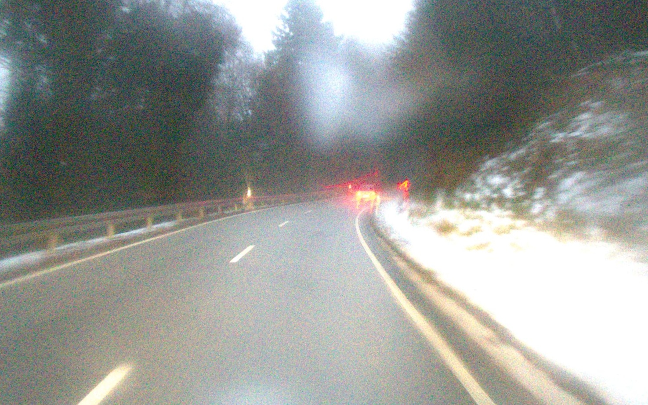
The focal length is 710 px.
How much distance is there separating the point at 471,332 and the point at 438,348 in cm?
90

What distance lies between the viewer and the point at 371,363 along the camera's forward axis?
6436 millimetres

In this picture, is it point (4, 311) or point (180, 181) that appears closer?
point (4, 311)

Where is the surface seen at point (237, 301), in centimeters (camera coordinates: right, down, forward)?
(-114, 124, 936)

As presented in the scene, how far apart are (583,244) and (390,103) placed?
1764 inches

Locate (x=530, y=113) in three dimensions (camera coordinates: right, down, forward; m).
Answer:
(4.39, -1.81, 15.17)

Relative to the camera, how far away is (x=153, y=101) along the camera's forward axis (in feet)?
115

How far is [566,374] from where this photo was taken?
5.76 m

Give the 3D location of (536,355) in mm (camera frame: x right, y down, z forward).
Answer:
(1904, 1308, 6454)

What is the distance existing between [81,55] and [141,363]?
23735 millimetres

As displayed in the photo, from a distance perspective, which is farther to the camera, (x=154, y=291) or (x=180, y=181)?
(x=180, y=181)

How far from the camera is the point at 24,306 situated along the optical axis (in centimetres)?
860

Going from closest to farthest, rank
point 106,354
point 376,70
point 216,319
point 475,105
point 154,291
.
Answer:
point 106,354 < point 216,319 < point 154,291 < point 475,105 < point 376,70

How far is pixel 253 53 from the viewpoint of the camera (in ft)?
116

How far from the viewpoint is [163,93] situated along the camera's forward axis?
34.3 metres

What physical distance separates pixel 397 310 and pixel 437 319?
674 millimetres

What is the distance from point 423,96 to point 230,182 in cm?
2038

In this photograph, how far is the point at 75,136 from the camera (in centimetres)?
2895

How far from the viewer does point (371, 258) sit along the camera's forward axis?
15886 millimetres

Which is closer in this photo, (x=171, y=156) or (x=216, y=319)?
(x=216, y=319)

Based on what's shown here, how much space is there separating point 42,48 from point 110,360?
70.5ft

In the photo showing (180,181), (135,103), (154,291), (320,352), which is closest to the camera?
(320,352)

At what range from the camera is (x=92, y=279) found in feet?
36.2
